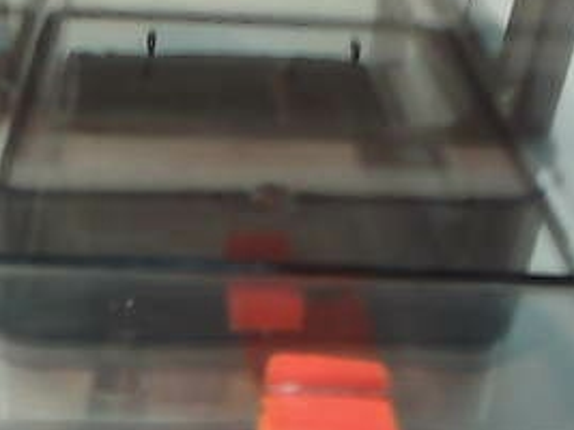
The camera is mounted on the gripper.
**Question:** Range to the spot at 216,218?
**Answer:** Around 22.0 cm.

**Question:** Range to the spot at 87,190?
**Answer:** Around 21.6 cm.

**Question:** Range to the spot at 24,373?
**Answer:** Around 11.8 cm.

